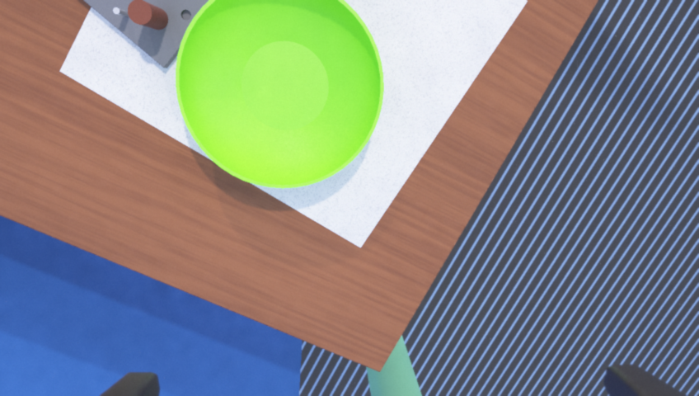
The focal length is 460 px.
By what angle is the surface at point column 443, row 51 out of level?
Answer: 0°.
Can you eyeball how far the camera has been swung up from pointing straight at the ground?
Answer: 15°.
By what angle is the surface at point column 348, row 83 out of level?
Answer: 37°.
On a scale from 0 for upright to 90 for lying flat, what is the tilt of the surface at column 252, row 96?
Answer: 90°.
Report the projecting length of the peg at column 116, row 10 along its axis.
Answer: 23 millimeters.
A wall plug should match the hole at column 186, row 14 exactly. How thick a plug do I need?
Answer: 9 millimeters.
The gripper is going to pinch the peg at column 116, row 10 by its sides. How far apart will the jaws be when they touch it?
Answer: 5 millimeters.
